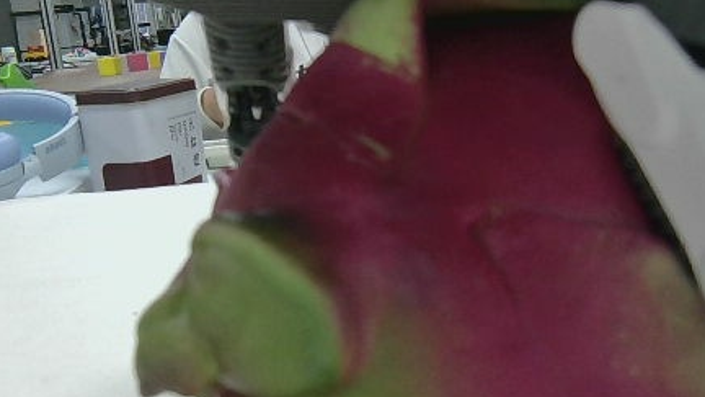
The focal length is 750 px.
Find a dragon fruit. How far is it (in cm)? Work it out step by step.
Pixel: (431, 322)
Edge pixels: (187, 395), (634, 191)
Size in pixels = √((634 − 187)² + (395 − 191)²) = 491 px
Physical size ≈ 6.2 cm
Depth = focal length × physical size / size in pixels = 750 × 6.2 / 491 = 9.5 cm
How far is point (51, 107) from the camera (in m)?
0.625
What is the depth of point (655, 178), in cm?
8.2
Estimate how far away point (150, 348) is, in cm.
9.6
